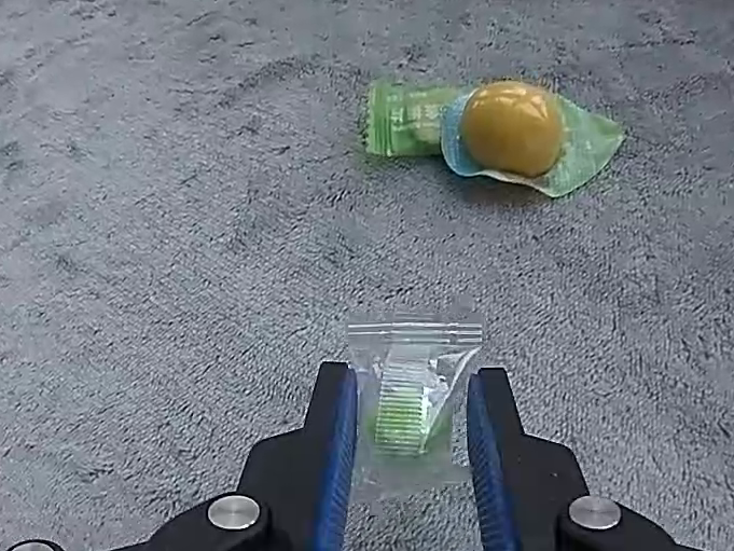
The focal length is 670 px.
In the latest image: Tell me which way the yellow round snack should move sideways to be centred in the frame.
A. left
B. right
A.
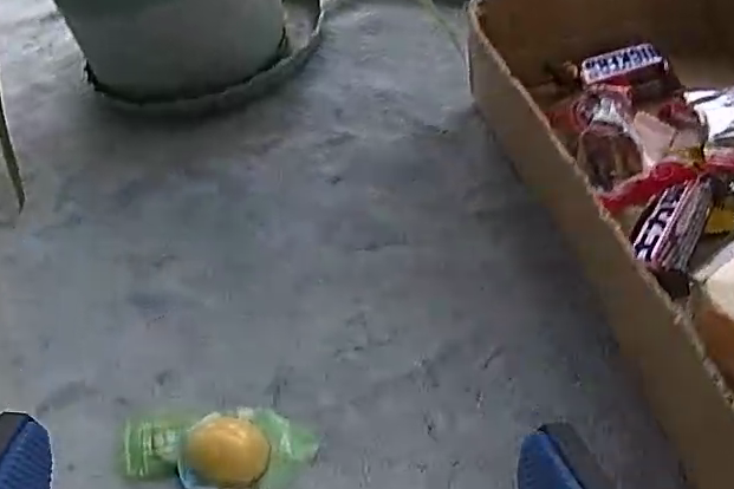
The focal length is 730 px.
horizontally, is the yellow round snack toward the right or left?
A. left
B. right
A.
